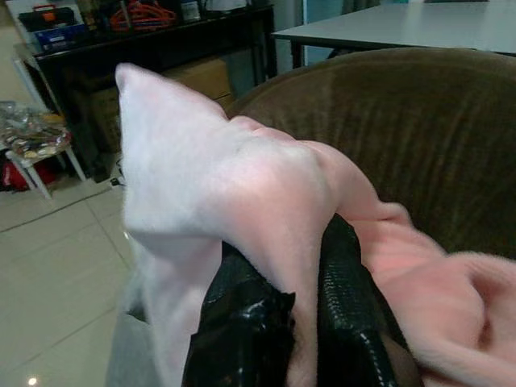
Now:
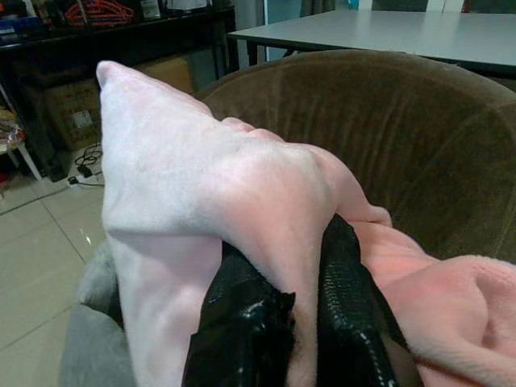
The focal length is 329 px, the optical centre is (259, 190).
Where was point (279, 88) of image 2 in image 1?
[329, 90]
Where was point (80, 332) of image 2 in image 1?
[126, 343]
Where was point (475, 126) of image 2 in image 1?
out of view
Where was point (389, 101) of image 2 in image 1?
[458, 104]
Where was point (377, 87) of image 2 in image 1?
[444, 89]
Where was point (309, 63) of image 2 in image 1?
[363, 63]
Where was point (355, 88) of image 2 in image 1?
[416, 90]
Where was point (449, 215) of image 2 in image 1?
out of view
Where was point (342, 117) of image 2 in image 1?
[401, 122]
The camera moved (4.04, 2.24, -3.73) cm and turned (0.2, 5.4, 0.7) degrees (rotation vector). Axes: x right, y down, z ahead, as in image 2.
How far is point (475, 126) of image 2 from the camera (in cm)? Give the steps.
Same point in image 1: out of view, so can't triangulate
Estimated depth ≈ 54.6 cm
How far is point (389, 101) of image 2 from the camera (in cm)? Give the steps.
Same point in image 1: (458, 104)
Lens distortion: small
Corrected for the turn = (458, 104) rotated by (-0.2, -5.4, -0.7) degrees = (417, 107)
Disparity in x = 417 - 389 = 28 px
Pixels from centre = 417 - 259 = 158 px
Depth = (focal length * move right - pixels from centre * move ahead) / disparity = (329 * 4.04 - 158 * (-3.73)) / 28 = (1329.16 - (-589.34)) / 28 = 1918.5 / 28 = 68.5 cm
